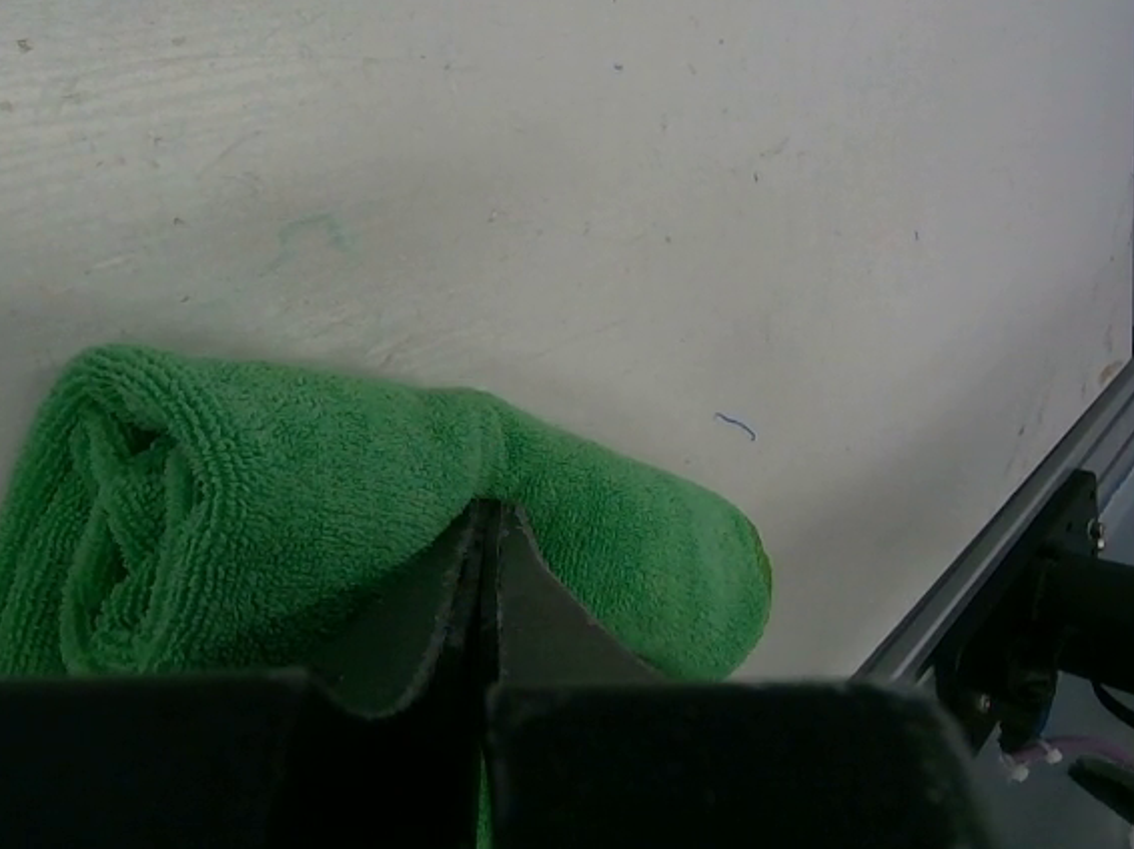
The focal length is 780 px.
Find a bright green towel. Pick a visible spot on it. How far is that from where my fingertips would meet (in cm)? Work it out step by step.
Where the fingertips would meet: pixel (492, 514), depth ≈ 14.8 cm
Bright green towel: pixel (205, 513), depth ≈ 10.5 cm
Forward = object depth - fingertip depth = 10.5 - 14.8 = -4.3 cm
Right of the fingertips ≈ -3.6 cm
Down from the fingertips ≈ -0.7 cm
Total distance = √(forward² + right² + down²) = √((-4.3)² + (-3.6)² + (-0.7)²) = 5.7 cm
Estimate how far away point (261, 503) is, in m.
0.108
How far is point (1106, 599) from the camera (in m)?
0.383
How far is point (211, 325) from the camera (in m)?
0.144
